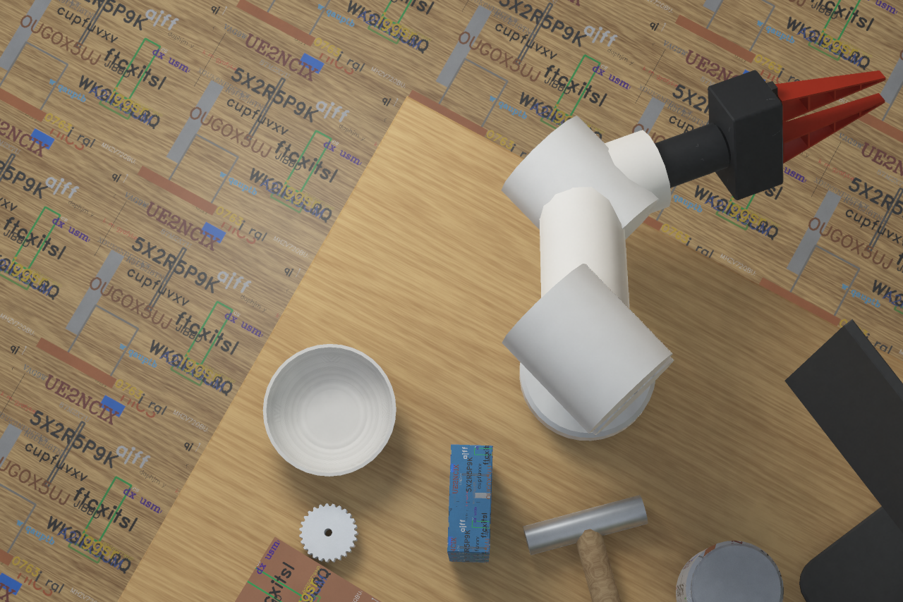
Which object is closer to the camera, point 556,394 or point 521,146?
point 556,394

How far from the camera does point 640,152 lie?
1.916m

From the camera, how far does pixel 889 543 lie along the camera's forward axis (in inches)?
79.04

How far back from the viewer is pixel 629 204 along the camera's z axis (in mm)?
1892

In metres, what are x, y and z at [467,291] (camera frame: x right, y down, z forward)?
(0.015, -0.009, 2.060)

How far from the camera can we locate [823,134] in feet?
6.540

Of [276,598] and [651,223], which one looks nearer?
[276,598]

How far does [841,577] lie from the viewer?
2003 mm

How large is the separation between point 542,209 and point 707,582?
34.8 centimetres

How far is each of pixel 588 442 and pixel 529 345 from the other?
28.4cm

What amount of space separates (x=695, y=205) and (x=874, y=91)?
0.267 metres

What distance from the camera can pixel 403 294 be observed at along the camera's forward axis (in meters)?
2.060

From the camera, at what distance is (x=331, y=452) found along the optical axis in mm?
2030

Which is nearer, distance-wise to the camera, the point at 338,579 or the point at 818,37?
the point at 338,579

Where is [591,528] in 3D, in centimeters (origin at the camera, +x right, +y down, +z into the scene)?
(12.6, 20.5, 199.7)

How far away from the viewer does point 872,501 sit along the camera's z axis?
6.640ft

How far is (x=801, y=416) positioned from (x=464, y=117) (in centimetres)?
84.9

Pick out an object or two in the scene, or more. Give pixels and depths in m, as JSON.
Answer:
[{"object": "gear", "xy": [319, 528], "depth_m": 2.006}, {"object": "bowl", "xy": [329, 409], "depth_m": 2.039}]
